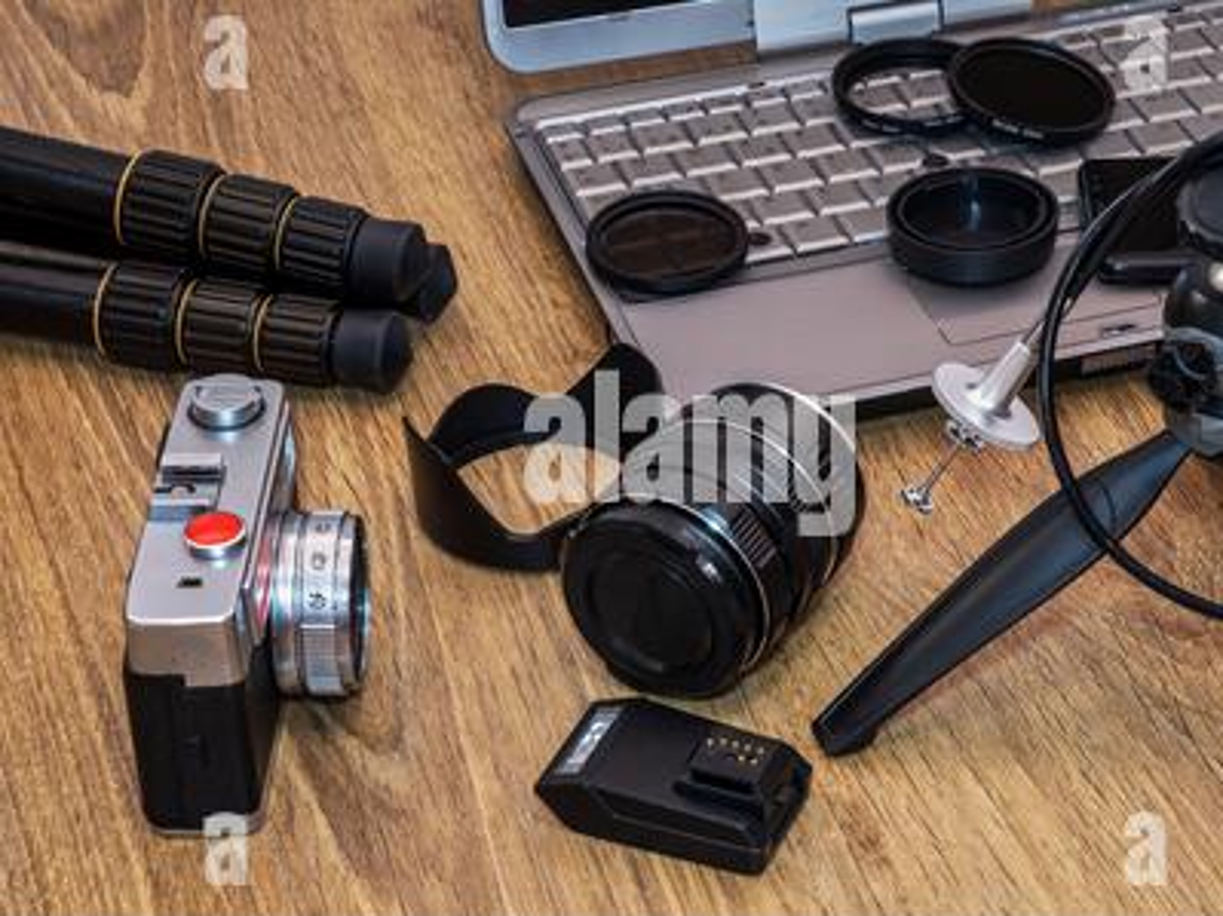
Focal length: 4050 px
Is the lens adapter ring at (973,225) more in the foreground than the black camera lens at (715,540)? Yes or no? No.
How far does the lens focus ring at (320,605) lie from the point of view of this shot (centimeters)? A rough figure will do. The depth of the lens focus ring at (320,605) is 111 cm.
What is the depth value of the vintage film camera at (231,608) (centimeters)? A rough figure will do. The distance between the lens and the vintage film camera at (231,608) is 106 cm.
Estimate, in the real 3D scene, the distance from the vintage film camera at (231,608) to the point at (491,99). Report lengths in centimeters. A rough figure will do. The point at (491,99) lies at a distance from the vintage film camera at (231,608) of about 39 cm.
Can you tell how far the point at (936,93) is from the camera (centimeters)? A rough figure will do. Relative to the camera, the point at (936,93) sits at a depth of 135 cm.
Camera-to-point at (491,99) range (centimeters)? A rough figure will do. In camera coordinates, the point at (491,99) has a depth of 141 cm.
Report the depth value at the point at (718,130). Report lengths in centimeters. A rough figure will do. Along the camera's viewing axis, the point at (718,130) is 134 cm out.
Estimate the distance between the camera and the point at (1055,38). Report lengths in centimeters. A rough figure will do. The range from the camera to the point at (1055,38) is 138 cm.
